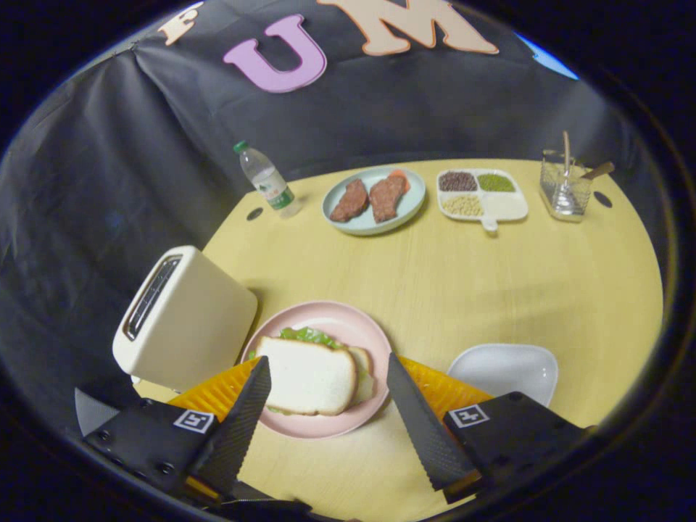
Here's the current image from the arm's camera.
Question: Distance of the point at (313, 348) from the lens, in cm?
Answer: 26.3cm

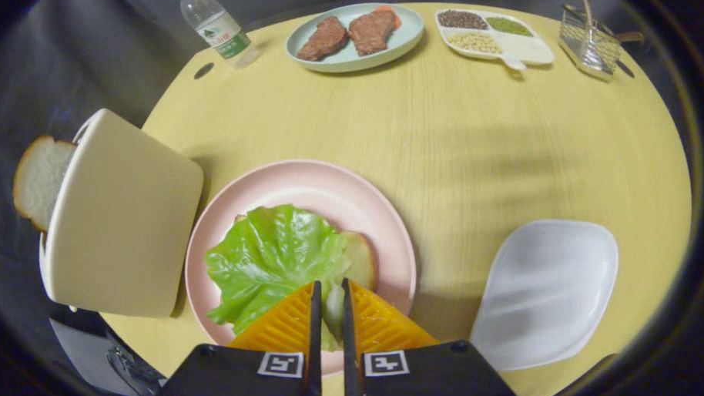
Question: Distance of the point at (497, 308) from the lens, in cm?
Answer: 14.7cm

